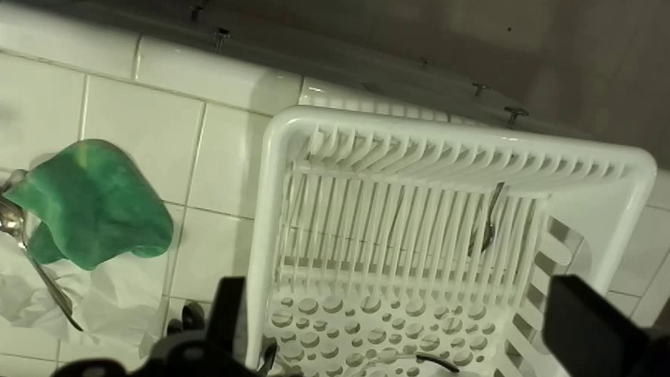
Q: Tell me how far into the scene the green cloth located at (x=86, y=191) sits, measured from the camera. Report lengths in cm. Digits only.
A: 55.5
Q: Tell me how far into the scene the white dish rack located at (x=380, y=288) sits, measured from the camera. Report lengths in cm. Digits only.
A: 62.9
Q: The green cloth located at (x=86, y=191) width, in cm? Digits only.
A: 13.9
